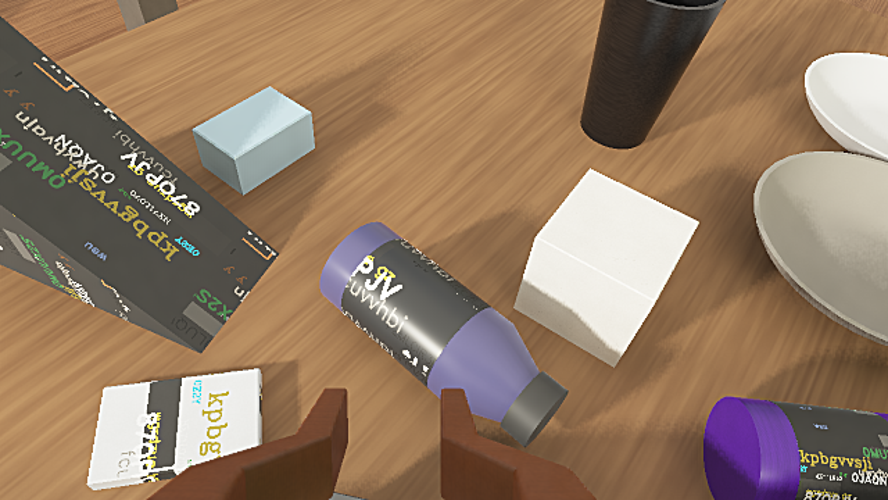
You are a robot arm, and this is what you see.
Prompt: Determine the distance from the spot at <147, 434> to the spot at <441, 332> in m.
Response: 0.129 m

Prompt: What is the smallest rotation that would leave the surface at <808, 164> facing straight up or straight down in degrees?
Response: 55 deg

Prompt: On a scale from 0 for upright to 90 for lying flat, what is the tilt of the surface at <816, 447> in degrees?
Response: 81 deg

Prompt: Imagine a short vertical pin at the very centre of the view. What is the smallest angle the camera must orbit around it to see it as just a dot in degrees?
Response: 40 deg

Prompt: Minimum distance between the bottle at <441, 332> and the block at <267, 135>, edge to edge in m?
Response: 0.094 m

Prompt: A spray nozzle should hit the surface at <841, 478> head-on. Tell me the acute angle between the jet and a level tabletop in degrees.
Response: 56 deg

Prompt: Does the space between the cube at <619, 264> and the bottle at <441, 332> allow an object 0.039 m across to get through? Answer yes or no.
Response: no

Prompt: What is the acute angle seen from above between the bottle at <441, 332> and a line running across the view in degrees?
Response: 42 deg

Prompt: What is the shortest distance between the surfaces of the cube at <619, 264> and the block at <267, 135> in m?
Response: 0.162 m

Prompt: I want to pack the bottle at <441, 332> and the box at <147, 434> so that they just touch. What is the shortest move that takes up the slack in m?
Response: 0.044 m

